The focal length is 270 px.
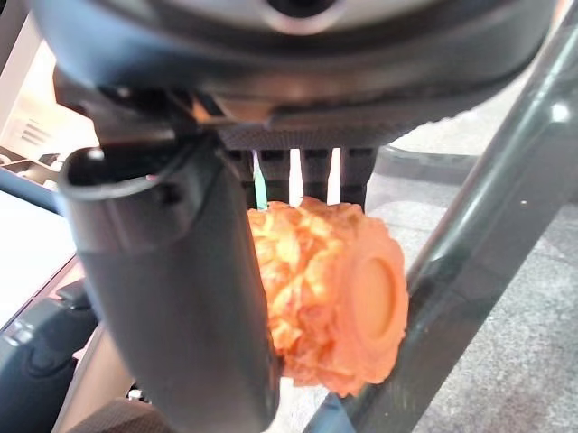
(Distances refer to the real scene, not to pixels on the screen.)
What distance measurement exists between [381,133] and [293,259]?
0.151ft

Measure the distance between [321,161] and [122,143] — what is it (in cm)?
8.0

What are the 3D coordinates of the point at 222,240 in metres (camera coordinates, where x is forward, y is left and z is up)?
(0.049, 0.012, -0.003)

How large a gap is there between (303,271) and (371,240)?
2.9cm

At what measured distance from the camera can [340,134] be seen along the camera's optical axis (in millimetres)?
69

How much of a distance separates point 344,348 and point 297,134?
6.7cm

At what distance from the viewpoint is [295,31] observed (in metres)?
0.039

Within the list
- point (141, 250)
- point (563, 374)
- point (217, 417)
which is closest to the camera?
point (141, 250)

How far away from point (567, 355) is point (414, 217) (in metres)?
0.319

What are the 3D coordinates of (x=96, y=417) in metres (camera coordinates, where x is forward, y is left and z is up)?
(0.177, 0.128, -0.129)

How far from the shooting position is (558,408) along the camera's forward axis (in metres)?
0.334

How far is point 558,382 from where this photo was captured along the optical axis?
13.61 inches

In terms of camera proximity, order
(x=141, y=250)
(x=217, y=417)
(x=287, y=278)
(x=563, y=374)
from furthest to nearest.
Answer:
1. (x=563, y=374)
2. (x=287, y=278)
3. (x=217, y=417)
4. (x=141, y=250)

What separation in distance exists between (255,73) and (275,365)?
0.071m

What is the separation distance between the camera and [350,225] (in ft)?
0.319

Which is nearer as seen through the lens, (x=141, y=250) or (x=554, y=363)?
(x=141, y=250)

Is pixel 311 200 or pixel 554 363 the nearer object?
pixel 311 200

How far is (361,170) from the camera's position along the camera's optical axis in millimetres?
120

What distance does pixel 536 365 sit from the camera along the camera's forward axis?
0.366 m

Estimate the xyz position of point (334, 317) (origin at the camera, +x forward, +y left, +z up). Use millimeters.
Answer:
(83, -14, -29)

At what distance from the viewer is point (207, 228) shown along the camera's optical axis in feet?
0.152

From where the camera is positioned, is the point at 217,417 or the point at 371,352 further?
the point at 371,352

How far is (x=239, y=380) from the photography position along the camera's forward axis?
0.201 ft
